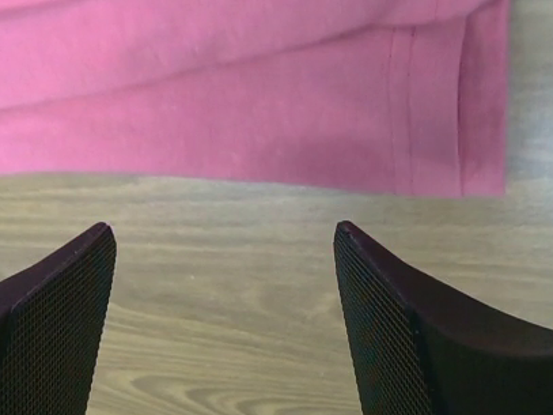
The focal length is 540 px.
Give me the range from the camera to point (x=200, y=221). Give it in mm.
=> 241 millimetres
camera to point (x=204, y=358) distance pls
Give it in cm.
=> 27.9 centimetres
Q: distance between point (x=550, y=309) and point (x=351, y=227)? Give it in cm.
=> 10.7 centimetres
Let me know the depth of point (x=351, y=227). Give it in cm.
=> 14.2 centimetres
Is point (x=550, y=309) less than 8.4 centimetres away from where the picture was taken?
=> nope
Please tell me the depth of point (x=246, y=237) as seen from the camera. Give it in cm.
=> 23.6 centimetres
